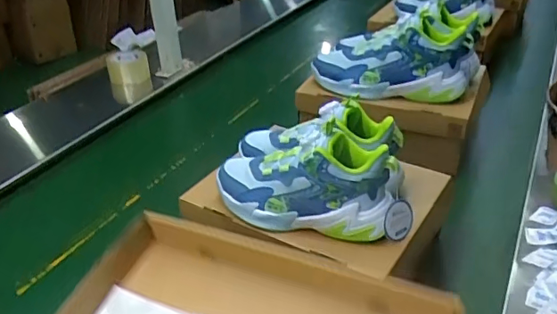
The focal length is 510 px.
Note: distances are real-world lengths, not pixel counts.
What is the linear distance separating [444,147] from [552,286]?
319 mm

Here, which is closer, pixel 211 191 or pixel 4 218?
pixel 211 191

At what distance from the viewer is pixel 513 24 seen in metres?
1.595

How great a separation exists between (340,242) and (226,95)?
0.764 m

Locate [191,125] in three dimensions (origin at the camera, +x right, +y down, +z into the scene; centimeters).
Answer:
(-22.0, -8.0, 129.7)

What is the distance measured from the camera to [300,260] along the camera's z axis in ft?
1.538

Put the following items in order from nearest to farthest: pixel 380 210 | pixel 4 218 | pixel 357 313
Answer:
pixel 357 313, pixel 380 210, pixel 4 218

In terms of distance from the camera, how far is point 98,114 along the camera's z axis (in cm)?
156.2

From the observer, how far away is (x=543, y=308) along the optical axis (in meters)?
0.639

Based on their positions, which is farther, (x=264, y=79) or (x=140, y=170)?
(x=264, y=79)

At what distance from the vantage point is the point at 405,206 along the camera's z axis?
2.030 ft

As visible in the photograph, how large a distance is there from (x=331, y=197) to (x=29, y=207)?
65.6 cm

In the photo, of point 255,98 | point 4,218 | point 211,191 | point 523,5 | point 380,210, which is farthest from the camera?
point 523,5

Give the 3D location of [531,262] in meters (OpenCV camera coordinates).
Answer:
(0.348, 0.145, 0.710)

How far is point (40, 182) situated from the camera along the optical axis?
997mm

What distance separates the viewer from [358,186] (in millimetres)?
592

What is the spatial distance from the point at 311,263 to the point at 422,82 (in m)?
0.570

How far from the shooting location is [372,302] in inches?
17.77

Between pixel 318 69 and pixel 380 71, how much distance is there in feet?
0.437

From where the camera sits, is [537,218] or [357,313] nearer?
[357,313]

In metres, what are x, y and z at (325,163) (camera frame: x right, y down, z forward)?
(0.054, 0.008, 0.590)

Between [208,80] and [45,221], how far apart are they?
1.676 ft

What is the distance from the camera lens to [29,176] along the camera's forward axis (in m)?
0.982
